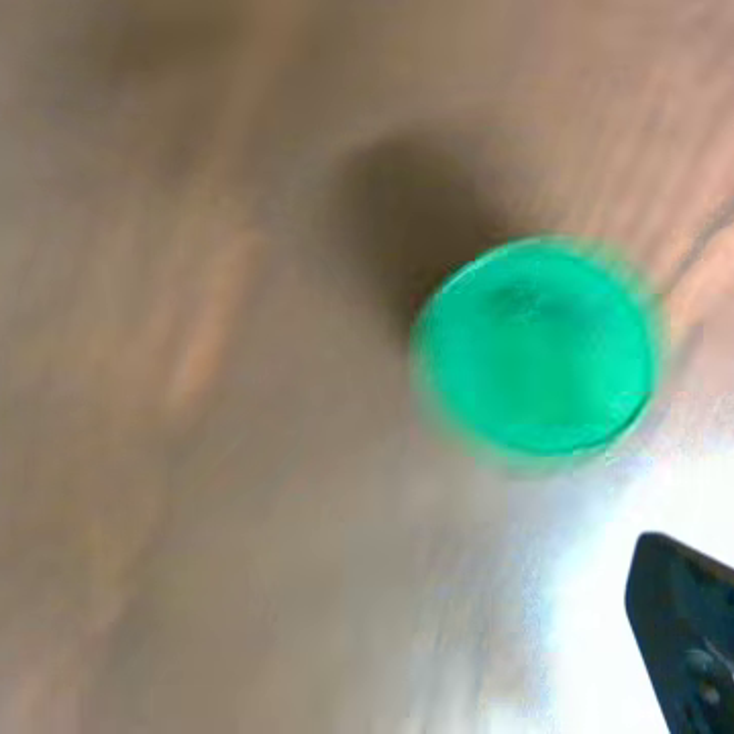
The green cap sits 0.11 metres from the gripper's fingertips.
